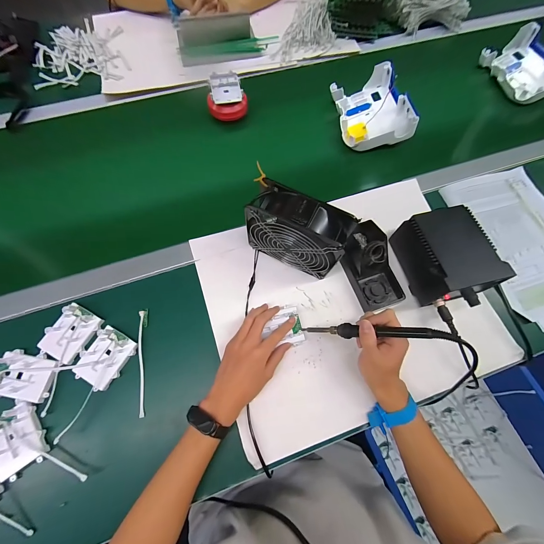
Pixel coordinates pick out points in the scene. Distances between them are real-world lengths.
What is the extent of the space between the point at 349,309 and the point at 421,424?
0.190m

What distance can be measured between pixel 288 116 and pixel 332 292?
516mm

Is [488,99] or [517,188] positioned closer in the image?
[517,188]

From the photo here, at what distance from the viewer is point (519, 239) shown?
1.639 feet

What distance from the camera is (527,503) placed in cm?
59.0

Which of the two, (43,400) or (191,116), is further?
(191,116)

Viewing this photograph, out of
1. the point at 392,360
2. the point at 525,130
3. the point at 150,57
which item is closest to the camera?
the point at 392,360

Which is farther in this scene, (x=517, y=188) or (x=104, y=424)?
(x=517, y=188)

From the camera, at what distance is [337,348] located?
429mm

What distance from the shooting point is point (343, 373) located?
416 mm

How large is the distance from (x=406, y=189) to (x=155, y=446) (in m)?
0.653

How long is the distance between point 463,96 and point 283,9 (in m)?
0.590

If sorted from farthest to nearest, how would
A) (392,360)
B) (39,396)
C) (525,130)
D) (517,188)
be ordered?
(525,130) → (517,188) → (39,396) → (392,360)

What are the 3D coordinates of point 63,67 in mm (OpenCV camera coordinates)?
(-493, -482, 611)

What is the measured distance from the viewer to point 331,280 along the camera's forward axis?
1.565ft

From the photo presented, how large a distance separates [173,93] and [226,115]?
14.1cm

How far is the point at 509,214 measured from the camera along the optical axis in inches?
20.42

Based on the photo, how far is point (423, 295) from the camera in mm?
436

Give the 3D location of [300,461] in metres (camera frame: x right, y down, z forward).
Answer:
(0.048, 0.314, 0.429)

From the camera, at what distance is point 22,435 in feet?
1.204

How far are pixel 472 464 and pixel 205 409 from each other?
0.702 m

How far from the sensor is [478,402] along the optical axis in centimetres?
67.3

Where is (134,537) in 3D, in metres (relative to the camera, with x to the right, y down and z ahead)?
(-0.156, 0.302, 0.294)
